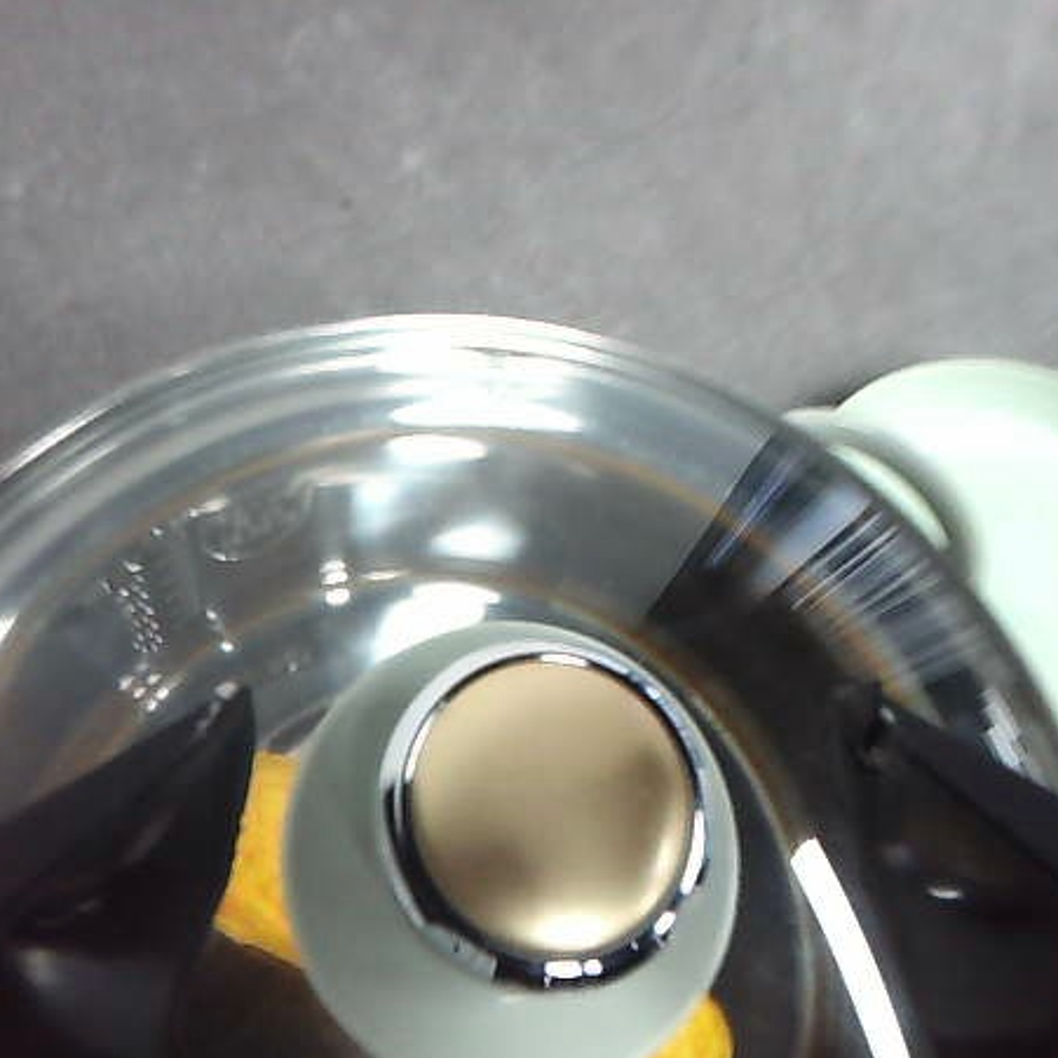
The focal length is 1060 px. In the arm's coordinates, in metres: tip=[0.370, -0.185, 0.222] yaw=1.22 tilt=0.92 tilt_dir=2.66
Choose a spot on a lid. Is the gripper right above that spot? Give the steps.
Lid: pixel (362, 479)
Going straight down, the gripper lands at: (525, 757)
Offset right in the image ≈ -0.028 m
Offset up in the image ≈ 0.086 m
Image right, in the arm's axes = (cos(yaw), sin(yaw)) = (cos(1.22), sin(1.22)) = (0.344, 0.939)
Image up, in the arm's axes = (-sin(yaw), cos(yaw)) = (-0.939, 0.344)
Move = offset right × image right + offset up × image up = -0.028 × (0.344, 0.939) + 0.086 × (-0.939, 0.344) = (-0.090, 0.003) m
Goal = tip + move = (0.370, -0.185) + (-0.090, 0.003) = (0.280, -0.182) m
Distance to move = √((-0.090)² + 0.003²) = 0.090 m
Lined up (within 0.02 m)? 0.090 ≥ 0.02, so no
